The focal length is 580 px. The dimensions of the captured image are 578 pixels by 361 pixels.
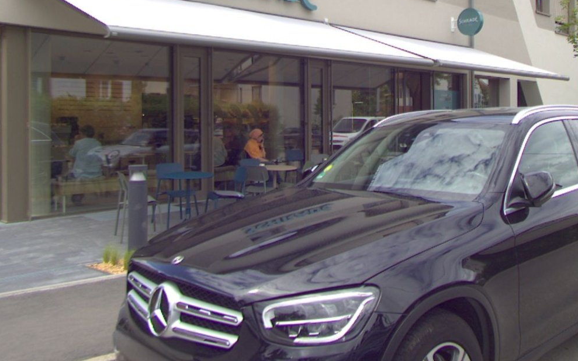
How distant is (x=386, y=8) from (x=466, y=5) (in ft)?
11.9

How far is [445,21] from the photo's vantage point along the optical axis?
15.0 metres

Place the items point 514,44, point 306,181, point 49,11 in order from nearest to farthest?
point 306,181 → point 49,11 → point 514,44

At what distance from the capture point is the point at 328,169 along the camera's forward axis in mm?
4123

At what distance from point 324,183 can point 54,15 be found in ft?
19.4

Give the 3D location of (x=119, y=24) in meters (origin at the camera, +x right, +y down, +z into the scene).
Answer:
(-1.73, -1.55, 5.93)

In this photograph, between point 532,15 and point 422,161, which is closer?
point 422,161

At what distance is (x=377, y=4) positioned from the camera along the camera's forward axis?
13064mm

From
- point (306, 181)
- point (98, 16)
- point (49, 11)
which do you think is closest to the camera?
point (306, 181)

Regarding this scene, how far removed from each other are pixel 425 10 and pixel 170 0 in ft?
26.3

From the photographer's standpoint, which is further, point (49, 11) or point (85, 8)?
point (49, 11)

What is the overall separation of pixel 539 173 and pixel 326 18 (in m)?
8.53

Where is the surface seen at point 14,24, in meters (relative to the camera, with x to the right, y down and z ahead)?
(-3.82, -2.10, 8.13)

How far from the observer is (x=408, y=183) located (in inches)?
188

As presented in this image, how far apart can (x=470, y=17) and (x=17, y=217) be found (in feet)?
38.5

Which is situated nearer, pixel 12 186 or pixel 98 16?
pixel 98 16

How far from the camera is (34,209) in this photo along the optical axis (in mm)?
9098

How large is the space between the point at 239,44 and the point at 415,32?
836 cm

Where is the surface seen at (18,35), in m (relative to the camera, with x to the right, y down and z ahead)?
(-3.77, -1.96, 8.18)

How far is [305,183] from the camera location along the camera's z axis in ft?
13.6

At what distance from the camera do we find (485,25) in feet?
54.0

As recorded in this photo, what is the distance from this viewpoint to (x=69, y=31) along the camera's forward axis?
28.3ft

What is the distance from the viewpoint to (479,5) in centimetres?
1615
